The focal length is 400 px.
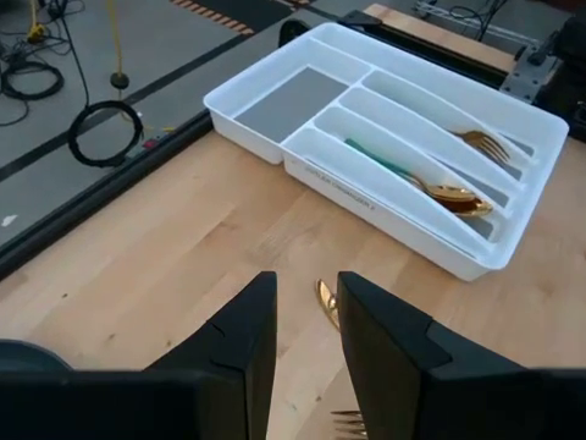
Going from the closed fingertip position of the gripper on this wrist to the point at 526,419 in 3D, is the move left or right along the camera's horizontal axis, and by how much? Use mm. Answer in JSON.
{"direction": "right", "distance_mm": 18}

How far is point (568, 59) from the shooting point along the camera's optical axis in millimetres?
549

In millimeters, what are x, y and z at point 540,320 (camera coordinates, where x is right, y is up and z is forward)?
(250, -102, 409)

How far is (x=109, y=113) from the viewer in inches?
66.18

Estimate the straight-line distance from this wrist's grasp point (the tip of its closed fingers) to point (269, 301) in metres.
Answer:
0.027

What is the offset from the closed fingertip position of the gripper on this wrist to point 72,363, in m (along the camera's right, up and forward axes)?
(-0.195, -0.103, 0.219)

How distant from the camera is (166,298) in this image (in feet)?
1.236

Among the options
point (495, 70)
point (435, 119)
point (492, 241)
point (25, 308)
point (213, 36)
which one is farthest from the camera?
point (213, 36)

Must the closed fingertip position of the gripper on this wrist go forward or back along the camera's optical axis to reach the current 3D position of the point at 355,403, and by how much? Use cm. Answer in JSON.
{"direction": "forward", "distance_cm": 22.8}

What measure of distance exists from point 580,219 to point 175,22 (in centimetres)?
246.1

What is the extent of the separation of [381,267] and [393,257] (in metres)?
0.021

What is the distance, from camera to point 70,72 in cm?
198.3

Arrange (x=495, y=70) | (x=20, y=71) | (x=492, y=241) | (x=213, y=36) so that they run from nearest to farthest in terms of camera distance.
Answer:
(x=492, y=241)
(x=495, y=70)
(x=20, y=71)
(x=213, y=36)

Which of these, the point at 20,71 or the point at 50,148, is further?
the point at 20,71

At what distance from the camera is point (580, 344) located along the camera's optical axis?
397 mm

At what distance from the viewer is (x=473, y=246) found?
0.428 meters

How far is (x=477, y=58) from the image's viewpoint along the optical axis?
0.717 m

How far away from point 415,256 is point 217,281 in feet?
0.712

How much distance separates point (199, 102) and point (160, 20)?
0.872m

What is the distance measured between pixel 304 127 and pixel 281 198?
94 millimetres

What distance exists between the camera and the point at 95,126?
1667 millimetres

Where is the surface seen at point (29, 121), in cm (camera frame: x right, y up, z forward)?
(-119.5, 44.7, 173.1)

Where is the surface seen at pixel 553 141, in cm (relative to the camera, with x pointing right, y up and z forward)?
(34.1, 10.3, 53.2)

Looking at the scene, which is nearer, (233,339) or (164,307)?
(233,339)

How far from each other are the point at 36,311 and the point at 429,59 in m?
0.679

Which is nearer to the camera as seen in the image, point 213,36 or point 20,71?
point 20,71

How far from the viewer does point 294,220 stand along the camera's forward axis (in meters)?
0.454
